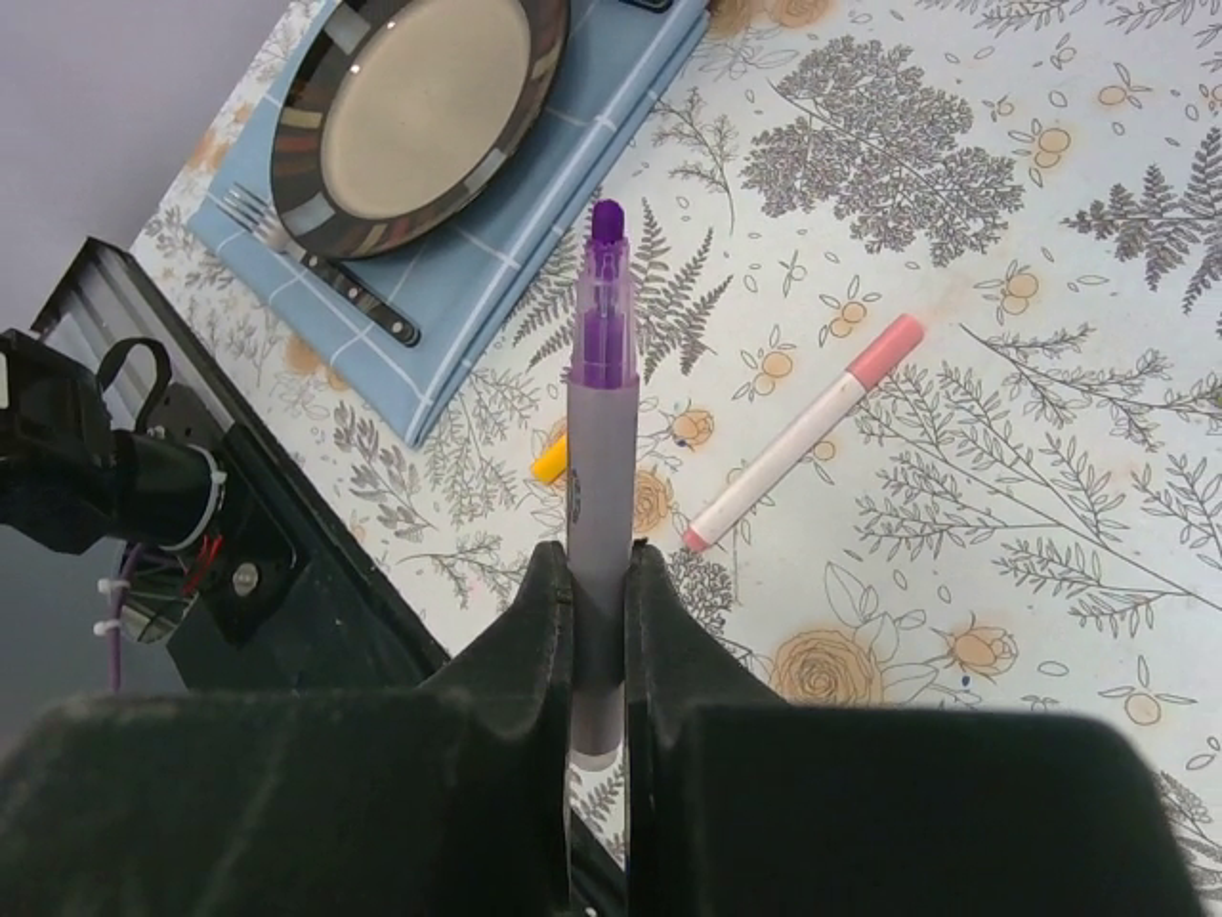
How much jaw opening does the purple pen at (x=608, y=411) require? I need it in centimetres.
1.1cm
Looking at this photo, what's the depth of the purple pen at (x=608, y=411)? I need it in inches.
4.4in
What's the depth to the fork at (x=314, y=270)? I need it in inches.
17.9in
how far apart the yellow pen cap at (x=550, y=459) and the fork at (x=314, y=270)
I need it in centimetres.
22.2cm
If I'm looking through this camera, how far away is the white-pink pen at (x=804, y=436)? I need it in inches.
11.7in
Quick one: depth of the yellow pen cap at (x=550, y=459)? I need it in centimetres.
34.4cm
